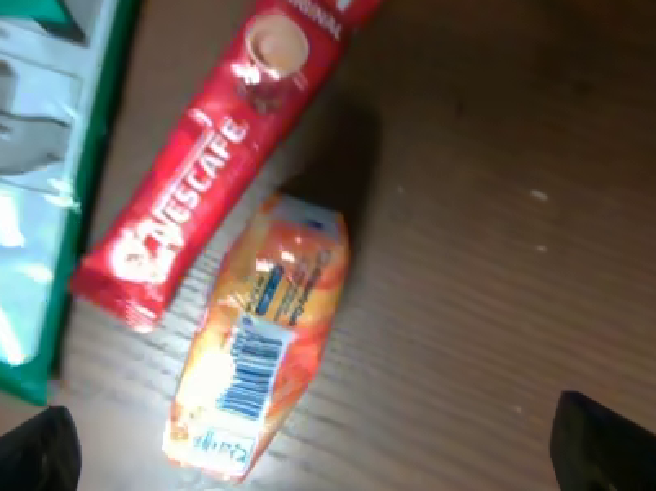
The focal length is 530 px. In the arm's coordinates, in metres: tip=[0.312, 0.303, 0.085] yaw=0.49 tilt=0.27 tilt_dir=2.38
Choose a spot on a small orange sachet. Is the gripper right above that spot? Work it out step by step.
Small orange sachet: pixel (261, 330)
Going straight down, the gripper lands at: (320, 351)
Gap right in the picture ≈ -0.015 m
Gap up in the picture ≈ 0.008 m
Picture right, in the arm's axes = (cos(yaw), sin(yaw)) = (cos(0.49), sin(0.49)) = (0.882, 0.471)
Picture up, in the arm's axes = (-sin(yaw), cos(yaw)) = (-0.471, 0.882)
Move = gap right × picture right + gap up × picture up = -0.015 × (0.882, 0.471) + 0.008 × (-0.471, 0.882) = (-0.017, 0.000) m
New position = tip + move = (0.312, 0.303) + (-0.017, 0.000) = (0.295, 0.303) m
Distance to move = √((-0.017)² + 0.000²) = 0.017 m
Lined up (within 0.02 m)? 0.017 < 0.02, so yes
